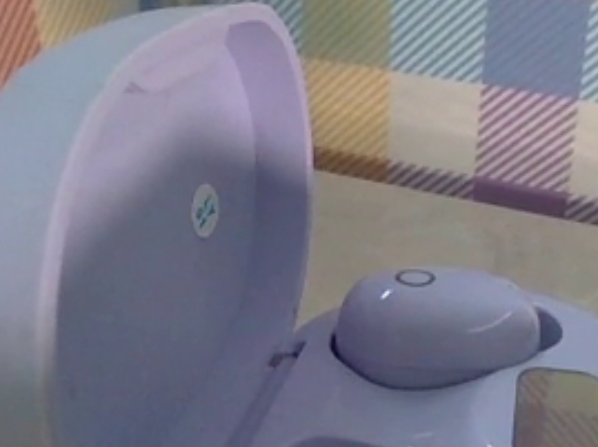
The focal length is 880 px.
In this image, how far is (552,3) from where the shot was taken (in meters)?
0.701

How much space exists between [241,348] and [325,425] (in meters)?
0.020

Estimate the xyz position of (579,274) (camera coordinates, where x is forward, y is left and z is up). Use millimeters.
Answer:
(616, -204, -38)

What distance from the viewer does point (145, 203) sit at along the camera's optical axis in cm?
7.9

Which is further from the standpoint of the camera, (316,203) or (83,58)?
(316,203)

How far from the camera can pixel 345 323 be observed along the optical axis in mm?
89

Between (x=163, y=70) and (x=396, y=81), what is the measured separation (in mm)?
742

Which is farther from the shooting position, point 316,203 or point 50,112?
point 316,203

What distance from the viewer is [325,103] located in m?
0.845

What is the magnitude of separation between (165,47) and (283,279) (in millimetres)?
38

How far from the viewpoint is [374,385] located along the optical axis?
83 mm

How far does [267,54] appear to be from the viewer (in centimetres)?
9.1

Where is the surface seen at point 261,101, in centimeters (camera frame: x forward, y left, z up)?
(9.6, 0.4, 1.3)

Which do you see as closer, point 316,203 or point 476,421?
point 476,421

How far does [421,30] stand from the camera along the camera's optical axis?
76.6 cm

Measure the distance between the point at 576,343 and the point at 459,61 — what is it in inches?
27.61

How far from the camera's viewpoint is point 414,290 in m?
0.089

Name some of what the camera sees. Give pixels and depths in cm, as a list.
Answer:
- lid (105,276): 7.4 cm
